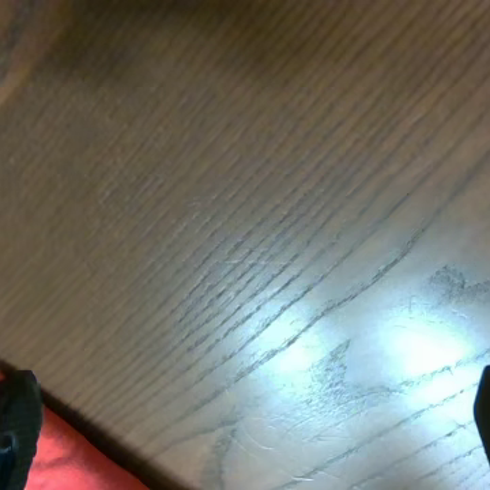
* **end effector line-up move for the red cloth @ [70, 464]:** 10.1 cm left, 13.8 cm down
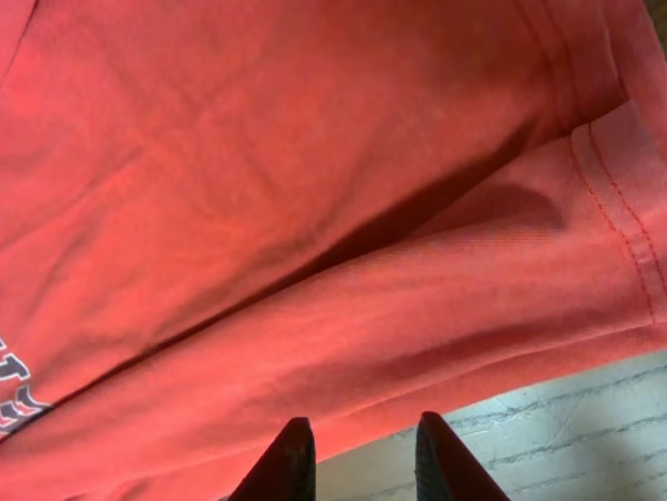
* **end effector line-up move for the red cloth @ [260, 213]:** 4.3 cm left, 0.8 cm up
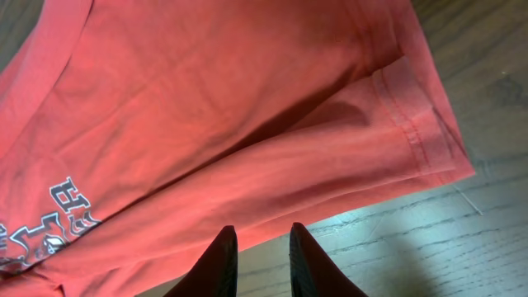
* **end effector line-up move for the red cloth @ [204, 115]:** 4.5 cm left, 0.7 cm up
